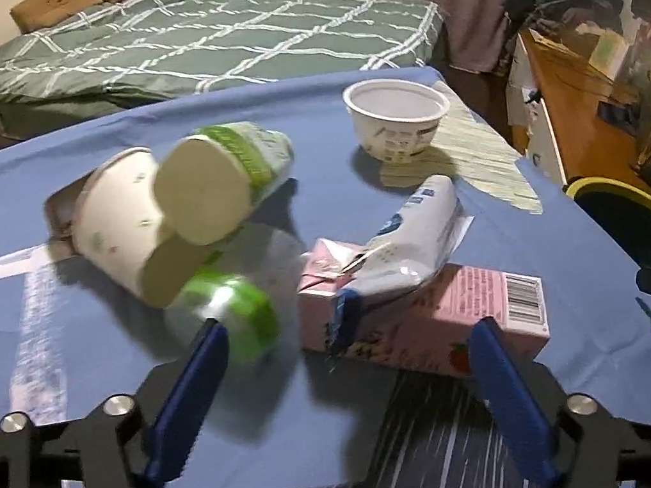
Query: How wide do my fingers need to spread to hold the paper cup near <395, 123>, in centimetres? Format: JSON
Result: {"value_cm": 7.2}
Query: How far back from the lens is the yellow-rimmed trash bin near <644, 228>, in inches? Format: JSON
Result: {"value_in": 17.2}
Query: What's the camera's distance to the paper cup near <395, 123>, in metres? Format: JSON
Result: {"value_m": 0.302}
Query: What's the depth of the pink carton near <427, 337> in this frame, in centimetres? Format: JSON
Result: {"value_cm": 17.5}
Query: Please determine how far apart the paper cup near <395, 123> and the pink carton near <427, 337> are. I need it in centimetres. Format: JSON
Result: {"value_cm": 18.4}
